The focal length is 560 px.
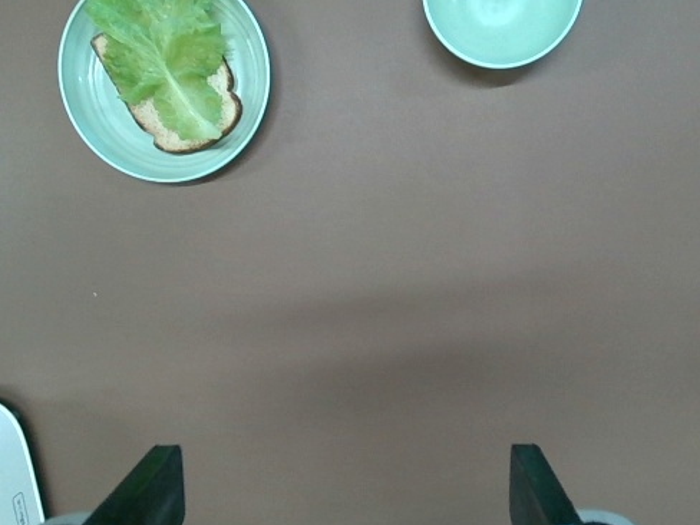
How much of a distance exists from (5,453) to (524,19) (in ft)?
2.147

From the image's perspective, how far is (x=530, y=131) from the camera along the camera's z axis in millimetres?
515

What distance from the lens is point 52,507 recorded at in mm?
628

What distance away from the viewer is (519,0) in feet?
1.598

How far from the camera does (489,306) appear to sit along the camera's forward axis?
0.544m

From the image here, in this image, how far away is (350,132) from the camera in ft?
1.749

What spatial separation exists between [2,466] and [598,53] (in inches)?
27.60

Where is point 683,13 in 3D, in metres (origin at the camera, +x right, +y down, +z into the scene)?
(0.307, -0.229, 0.484)

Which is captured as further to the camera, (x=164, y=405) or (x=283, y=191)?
(x=164, y=405)

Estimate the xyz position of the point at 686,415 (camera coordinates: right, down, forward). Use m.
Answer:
(0.339, 0.154, 0.540)

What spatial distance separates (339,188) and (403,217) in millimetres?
69

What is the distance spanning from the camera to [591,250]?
1.725 feet

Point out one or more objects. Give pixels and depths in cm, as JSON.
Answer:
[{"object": "table", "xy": [343, 501], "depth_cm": 59.2}]

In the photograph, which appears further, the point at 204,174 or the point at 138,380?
the point at 138,380

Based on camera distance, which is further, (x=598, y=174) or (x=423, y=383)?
(x=423, y=383)

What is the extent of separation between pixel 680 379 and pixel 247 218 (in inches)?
18.11

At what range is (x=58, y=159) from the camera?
566 millimetres

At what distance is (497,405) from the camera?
0.559 m
